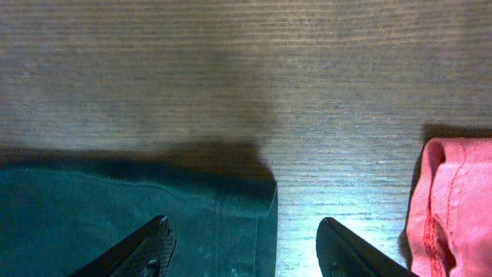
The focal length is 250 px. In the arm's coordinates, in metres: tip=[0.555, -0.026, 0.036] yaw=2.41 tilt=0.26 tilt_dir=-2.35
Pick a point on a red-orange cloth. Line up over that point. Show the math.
Red-orange cloth: pixel (453, 208)
Spot straight below the gripper: (243, 199)
Error right in the image ≈ 0.111 m
Error up in the image ≈ -0.007 m
Image right, in the arm's axes = (cos(yaw), sin(yaw)) = (cos(2.41), sin(2.41)) = (-0.744, 0.668)
Image up, in the arm's axes = (-sin(yaw), cos(yaw)) = (-0.668, -0.744)
Move = error right · image right + error up · image up = 0.111 · (-0.744, 0.668) + (-0.007) · (-0.668, -0.744) = (-0.078, 0.079) m
Goal = tip + move = (0.555, -0.026) + (-0.078, 0.079) = (0.477, 0.053) m
Distance to move = √((-0.078)² + 0.079²) = 0.111 m
Already lined up (within 0.02 m)? 0.111 ≥ 0.02, so no
